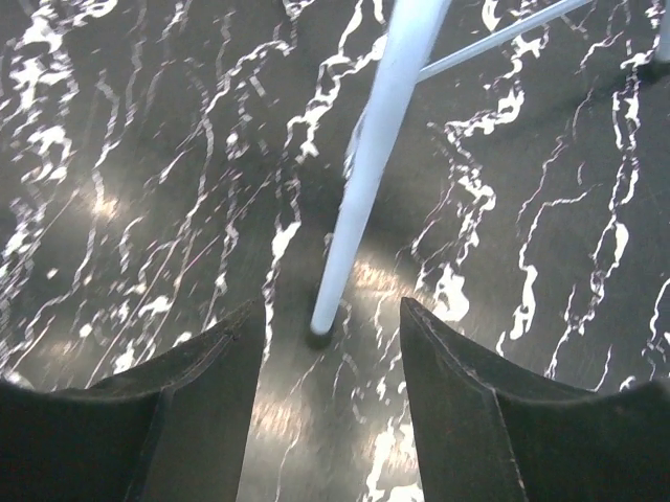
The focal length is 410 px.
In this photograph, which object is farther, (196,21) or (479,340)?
(196,21)

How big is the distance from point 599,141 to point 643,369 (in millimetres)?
166

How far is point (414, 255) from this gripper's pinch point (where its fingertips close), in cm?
15.7

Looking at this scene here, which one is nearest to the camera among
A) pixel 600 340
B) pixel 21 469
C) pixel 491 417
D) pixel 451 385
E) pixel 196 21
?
pixel 21 469

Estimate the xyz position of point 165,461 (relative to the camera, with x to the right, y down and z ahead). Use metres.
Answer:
(-0.027, 0.033, 0.064)

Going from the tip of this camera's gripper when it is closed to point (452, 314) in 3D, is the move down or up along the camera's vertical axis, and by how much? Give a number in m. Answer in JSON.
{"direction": "down", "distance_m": 0.022}

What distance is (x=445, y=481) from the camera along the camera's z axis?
0.288 feet

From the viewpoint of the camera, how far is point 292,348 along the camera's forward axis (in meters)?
0.288

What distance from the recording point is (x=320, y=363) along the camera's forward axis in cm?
28.7

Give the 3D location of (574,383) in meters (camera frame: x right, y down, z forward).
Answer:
(0.167, 0.090, 0.284)

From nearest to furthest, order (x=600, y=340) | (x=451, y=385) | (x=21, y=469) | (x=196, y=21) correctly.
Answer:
(x=21, y=469), (x=451, y=385), (x=600, y=340), (x=196, y=21)

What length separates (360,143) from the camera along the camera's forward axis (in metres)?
0.152

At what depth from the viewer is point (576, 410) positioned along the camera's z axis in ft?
0.136

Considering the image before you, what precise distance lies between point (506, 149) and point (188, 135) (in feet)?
0.770

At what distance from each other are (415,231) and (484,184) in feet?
0.203

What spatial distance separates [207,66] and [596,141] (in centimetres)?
29.6

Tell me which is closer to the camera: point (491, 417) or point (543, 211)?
point (491, 417)

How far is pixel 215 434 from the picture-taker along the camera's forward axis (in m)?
0.088

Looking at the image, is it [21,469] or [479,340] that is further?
[479,340]

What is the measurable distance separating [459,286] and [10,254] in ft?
1.066

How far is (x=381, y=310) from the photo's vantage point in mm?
290

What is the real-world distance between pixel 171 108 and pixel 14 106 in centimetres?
12.0

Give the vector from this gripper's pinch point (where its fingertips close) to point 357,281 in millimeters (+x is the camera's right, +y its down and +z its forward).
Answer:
(17, -1, 143)

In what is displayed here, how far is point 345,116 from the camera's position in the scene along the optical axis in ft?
0.997

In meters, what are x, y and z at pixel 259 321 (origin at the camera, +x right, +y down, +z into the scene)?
(-0.025, 0.022, 0.136)

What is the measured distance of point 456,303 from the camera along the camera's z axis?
0.290 meters

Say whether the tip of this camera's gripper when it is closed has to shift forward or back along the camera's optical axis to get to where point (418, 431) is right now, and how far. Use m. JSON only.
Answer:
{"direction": "back", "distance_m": 0.034}
